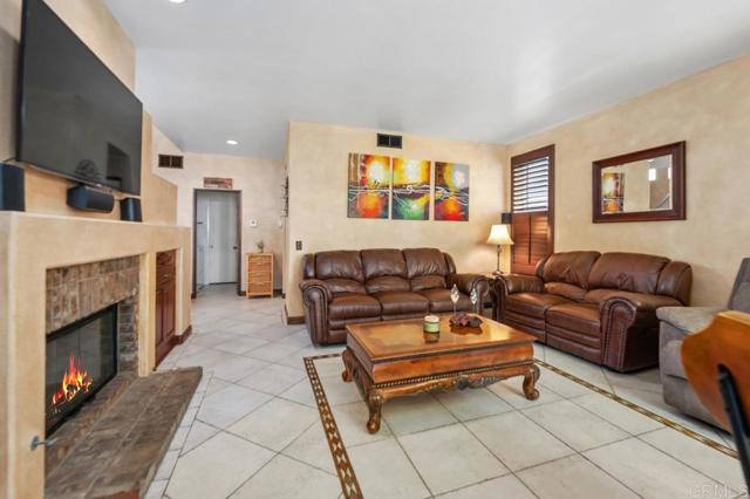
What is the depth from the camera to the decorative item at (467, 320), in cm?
248.8
